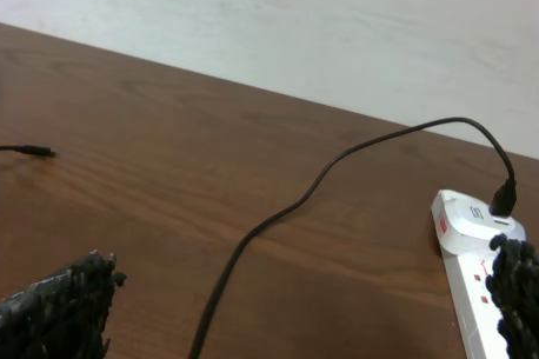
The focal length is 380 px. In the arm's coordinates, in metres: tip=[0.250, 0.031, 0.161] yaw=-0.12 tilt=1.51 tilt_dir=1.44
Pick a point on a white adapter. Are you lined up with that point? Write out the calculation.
White adapter: at (466, 225)
Going straight down, the gripper lands: below the image
Error right in the image ≈ 0.171 m
Error up in the image ≈ 0.190 m
Image right, in the arm's axes = (cos(yaw), sin(yaw)) = (cos(-0.12), sin(-0.12)) = (0.993, -0.120)
Image up, in the arm's axes = (-sin(yaw), cos(yaw)) = (0.120, 0.993)
Move = error right * image right + error up * image up = 0.171 * (0.993, -0.120) + 0.190 * (0.120, 0.993) = (0.193, 0.168) m
Target = tip + move = (0.250, 0.031) + (0.193, 0.168) = (0.443, 0.199) m
Distance to move = sqrt(0.193^2 + 0.168^2) = 0.256 m
Lined up (within 0.02 m)? 0.256 >= 0.02, so no
